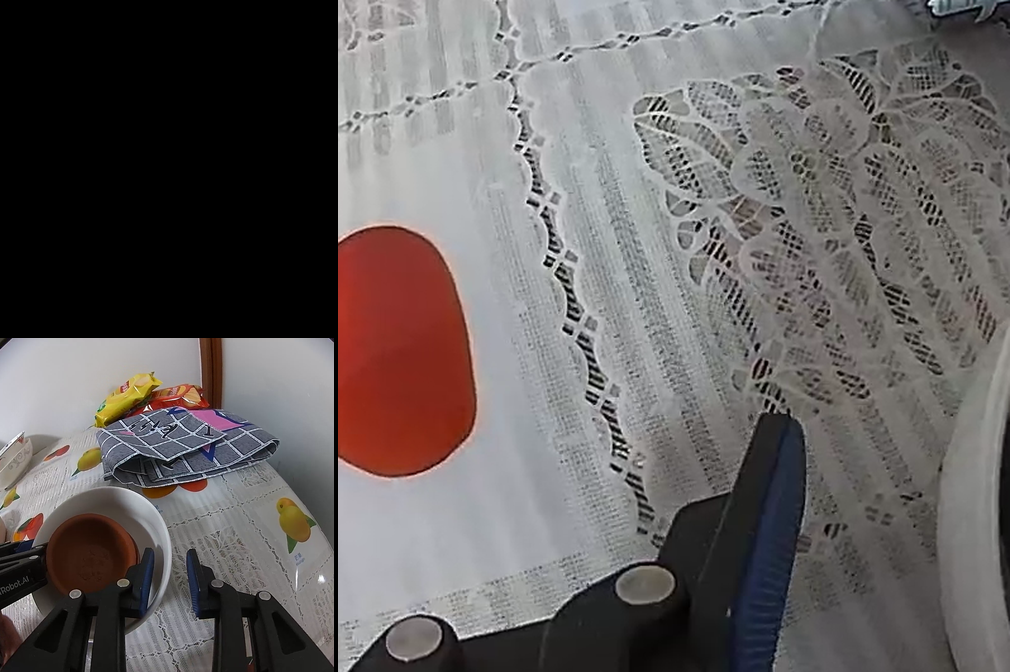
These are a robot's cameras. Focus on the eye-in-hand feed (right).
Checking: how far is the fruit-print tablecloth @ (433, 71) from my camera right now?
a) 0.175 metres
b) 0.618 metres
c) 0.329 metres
a) 0.175 metres

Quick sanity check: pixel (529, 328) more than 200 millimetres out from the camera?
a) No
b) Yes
a) No

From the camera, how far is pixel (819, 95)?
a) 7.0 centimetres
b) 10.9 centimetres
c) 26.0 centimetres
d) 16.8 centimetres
d) 16.8 centimetres

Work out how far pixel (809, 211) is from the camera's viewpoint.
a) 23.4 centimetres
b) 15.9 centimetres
b) 15.9 centimetres

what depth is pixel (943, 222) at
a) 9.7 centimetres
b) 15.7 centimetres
b) 15.7 centimetres

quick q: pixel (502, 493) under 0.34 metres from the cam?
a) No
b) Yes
b) Yes

